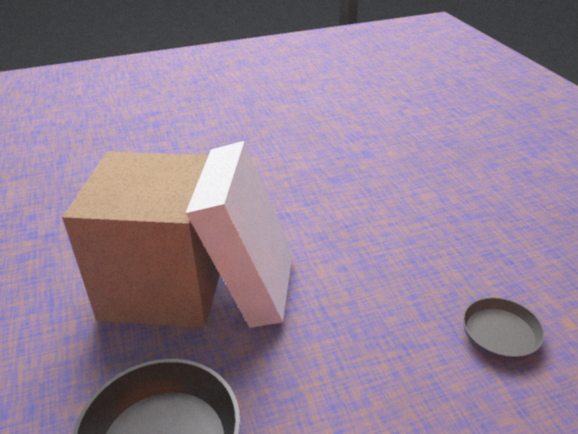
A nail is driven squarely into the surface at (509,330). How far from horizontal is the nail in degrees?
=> 90°
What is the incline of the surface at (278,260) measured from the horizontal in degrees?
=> 72°
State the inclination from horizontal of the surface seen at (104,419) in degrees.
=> 58°
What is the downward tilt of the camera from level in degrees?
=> 37°
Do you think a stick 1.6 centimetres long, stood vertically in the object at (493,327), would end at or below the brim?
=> No
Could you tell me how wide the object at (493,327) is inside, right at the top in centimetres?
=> 6.2 centimetres
